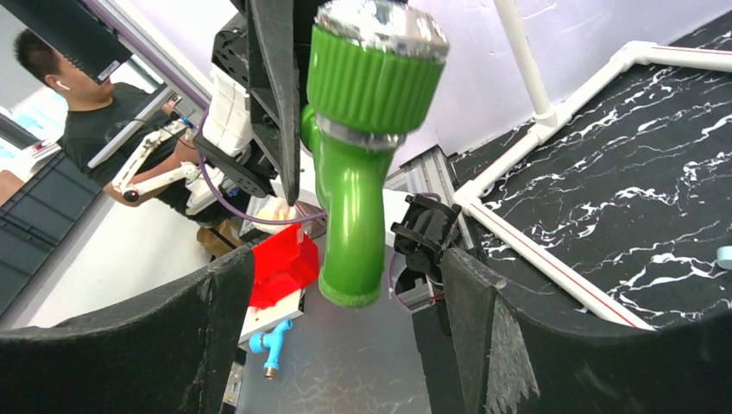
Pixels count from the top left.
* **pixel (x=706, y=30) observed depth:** 0.582 meters
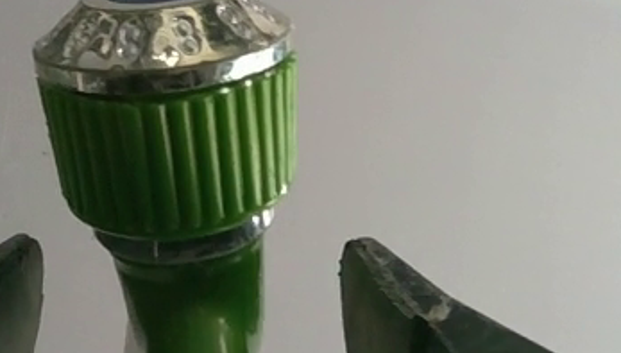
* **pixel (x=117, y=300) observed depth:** 0.633 meters
